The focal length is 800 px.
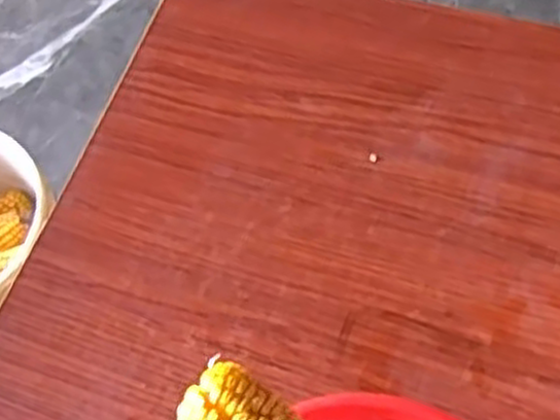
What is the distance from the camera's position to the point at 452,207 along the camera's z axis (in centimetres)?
59.6

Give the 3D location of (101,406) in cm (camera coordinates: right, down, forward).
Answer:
(-11.6, 12.7, 50.9)

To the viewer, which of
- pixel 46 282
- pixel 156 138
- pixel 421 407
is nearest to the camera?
pixel 421 407

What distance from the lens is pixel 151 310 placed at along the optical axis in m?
0.547

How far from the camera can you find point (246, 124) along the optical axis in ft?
2.066

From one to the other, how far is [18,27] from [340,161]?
874 mm

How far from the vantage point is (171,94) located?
0.639m

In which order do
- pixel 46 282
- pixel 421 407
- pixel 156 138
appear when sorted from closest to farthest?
pixel 421 407 < pixel 46 282 < pixel 156 138

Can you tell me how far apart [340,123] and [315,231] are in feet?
0.318

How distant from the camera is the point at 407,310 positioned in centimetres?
55.3

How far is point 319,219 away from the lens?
59.1cm

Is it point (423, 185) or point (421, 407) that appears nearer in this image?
point (421, 407)

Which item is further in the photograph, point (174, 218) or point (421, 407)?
point (174, 218)

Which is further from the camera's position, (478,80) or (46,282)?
(478,80)

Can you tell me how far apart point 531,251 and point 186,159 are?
0.836ft

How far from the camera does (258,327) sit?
0.544 metres

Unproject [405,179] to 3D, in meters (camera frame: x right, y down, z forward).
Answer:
(0.090, -0.023, 0.608)

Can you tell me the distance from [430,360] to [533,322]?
7.4 centimetres

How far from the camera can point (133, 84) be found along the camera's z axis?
0.648 metres

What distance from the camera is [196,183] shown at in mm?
603

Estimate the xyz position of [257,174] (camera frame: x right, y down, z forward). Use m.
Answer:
(-0.018, -0.027, 0.608)

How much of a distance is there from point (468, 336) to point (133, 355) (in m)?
0.221

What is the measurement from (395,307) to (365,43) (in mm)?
232
